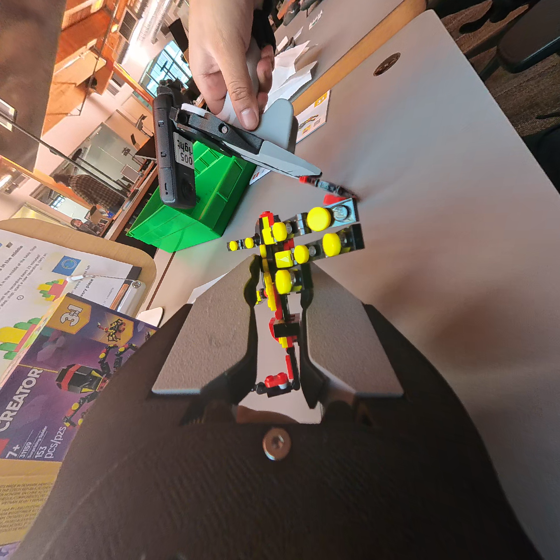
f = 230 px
camera range to the spot at pixel (x=521, y=474) - 9.0 cm
the spot at pixel (x=0, y=57) behind the spot at pixel (x=516, y=182) (depth) - 325.1 cm
depth reading for the spot at pixel (x=108, y=250) - 39.1 cm
the spot at pixel (x=50, y=12) range from camera - 309.9 cm
